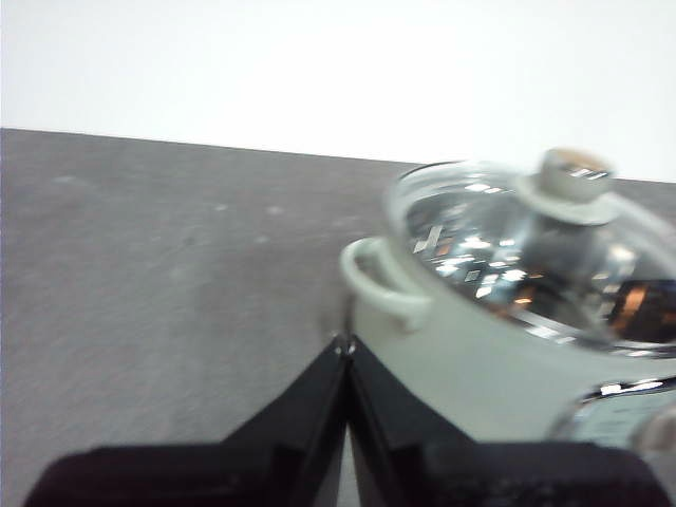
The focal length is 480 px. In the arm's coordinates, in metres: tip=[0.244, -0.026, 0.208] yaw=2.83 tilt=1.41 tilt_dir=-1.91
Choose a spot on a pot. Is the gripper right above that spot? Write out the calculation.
Pot: at (453, 359)
Going straight down, the gripper lands: below the picture
Error right in the picture ≈ 0.080 m
Error up in the picture ≈ 0.112 m
Picture right, in the arm's axes = (cos(yaw), sin(yaw)) = (cos(2.83), sin(2.83)) = (-0.952, 0.307)
Picture up, in the arm's axes = (-sin(yaw), cos(yaw)) = (-0.307, -0.952)
Move = error right * picture right + error up * picture up = 0.080 * (-0.952, 0.307) + 0.112 * (-0.307, -0.952) = (-0.111, -0.082) m
Goal = tip + move = (0.244, -0.026) + (-0.111, -0.082) = (0.133, -0.108) m
Distance to move = sqrt((-0.111)^2 + (-0.082)^2) = 0.138 m
Lined up (within 0.02 m)? 0.138 >= 0.02, so no
